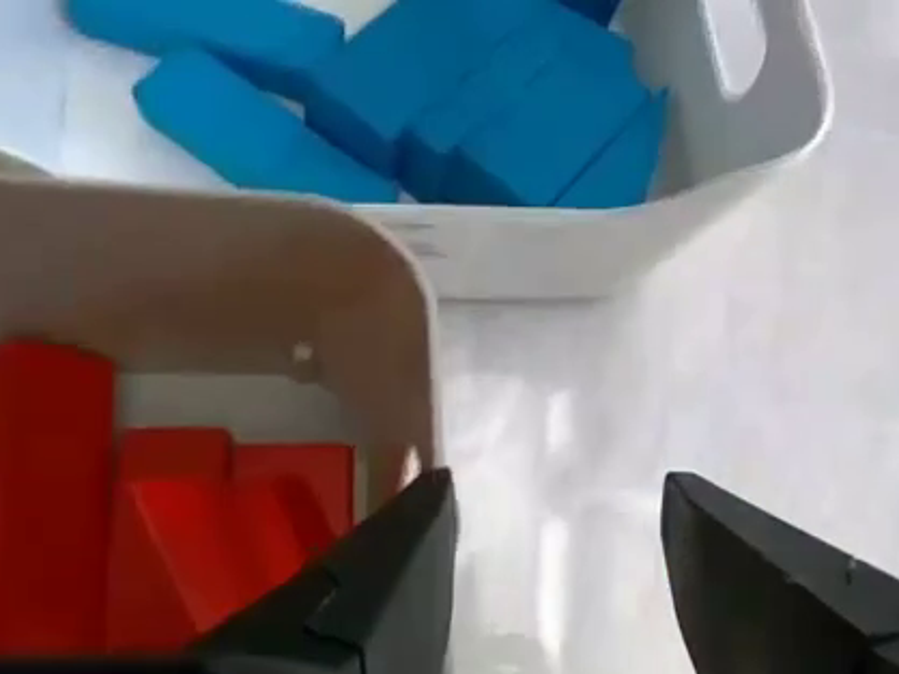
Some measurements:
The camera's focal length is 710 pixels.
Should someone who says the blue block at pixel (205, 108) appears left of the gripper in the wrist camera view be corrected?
No.
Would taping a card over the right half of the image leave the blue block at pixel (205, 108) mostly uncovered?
Yes.
